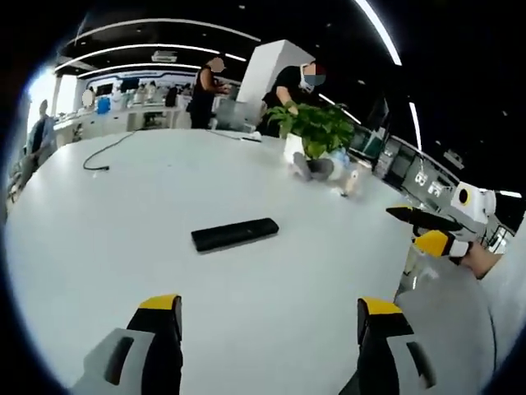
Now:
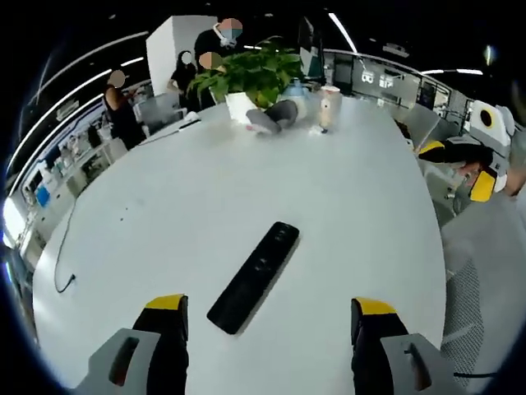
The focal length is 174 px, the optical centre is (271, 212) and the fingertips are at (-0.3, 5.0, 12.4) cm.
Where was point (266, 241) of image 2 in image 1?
[255, 222]
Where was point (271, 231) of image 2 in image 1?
[262, 220]
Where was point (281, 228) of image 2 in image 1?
[269, 222]
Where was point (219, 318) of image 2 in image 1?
[201, 240]
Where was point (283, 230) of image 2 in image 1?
[269, 223]
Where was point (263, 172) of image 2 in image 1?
[281, 195]
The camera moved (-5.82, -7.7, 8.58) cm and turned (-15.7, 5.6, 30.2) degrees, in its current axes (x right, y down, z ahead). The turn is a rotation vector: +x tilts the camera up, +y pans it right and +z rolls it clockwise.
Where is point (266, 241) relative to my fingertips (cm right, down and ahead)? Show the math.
Same point in image 1: (255, 222)
Lens distortion: small
Without the rotation = (255, 222) rotated by (15.7, -5.6, -30.2) degrees = (233, 187)
Disparity in y = 187 - 241 = -54 px
Pixels from centre = 187 - 212 = -25 px
Depth = (focal length * move down - pixels from centre * move ahead) / disparity = (174 * (-7.7) - (-25) * 8.58) / (-54) = (-1339.8 - (-214.5)) / (-54) = -1125.3 / (-54) = 20.8 cm
Right of the camera = (x - centre x) * depth / focal length = (266 - 271) * 20.8 / 174 = -0.6 cm
Down from the camera = (y - centre y) * depth / focal length = (241 - 212) * 20.8 / 174 = 3.5 cm
From the fingertips = (right, down, depth) - fingertips = (-0.6, 3.5, 20.8) - (-0.3, 5.0, 12.4) = (-0.3, -1.5, 8.4) cm
Would closing now pinch that exact spot? no
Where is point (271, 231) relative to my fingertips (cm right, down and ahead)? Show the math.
Same point in image 1: (262, 220)
Lens distortion: small
Without the rotation = (262, 220) rotated by (15.7, -5.6, -30.2) degrees = (238, 182)
Disparity in y = 182 - 231 = -49 px
Pixels from centre = 182 - 212 = -30 px
Depth = (focal length * move down - pixels from centre * move ahead) / disparity = (174 * (-7.7) - (-30) * 8.58) / (-49) = (-1339.8 - (-257.4)) / (-49) = -1082.4 / (-49) = 22.1 cm
Right of the camera = (x - centre x) * depth / focal length = (271 - 271) * 22.1 / 174 = 0.0 cm
Down from the camera = (y - centre y) * depth / focal length = (231 - 212) * 22.1 / 174 = 2.4 cm
From the fingertips = (right, down, depth) - fingertips = (0.0, 2.4, 22.1) - (-0.3, 5.0, 12.4) = (0.3, -2.6, 9.7) cm
Would closing now pinch that exact spot? no
